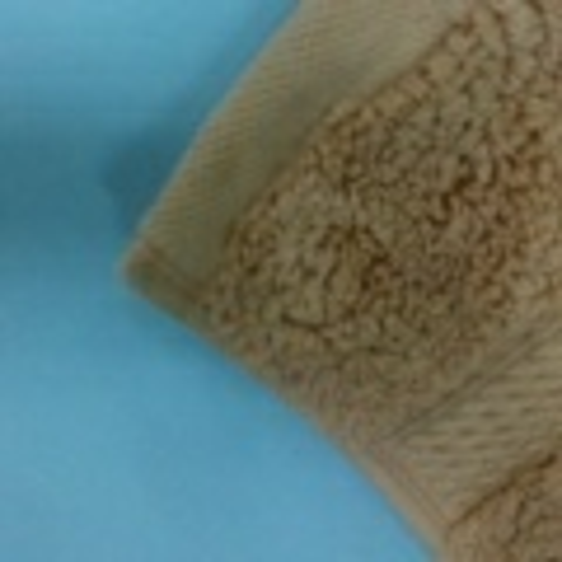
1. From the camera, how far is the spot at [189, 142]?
approx. 4.2in
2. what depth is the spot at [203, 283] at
approx. 4.3in
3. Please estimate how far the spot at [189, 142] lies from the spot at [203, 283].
approx. 0.8in
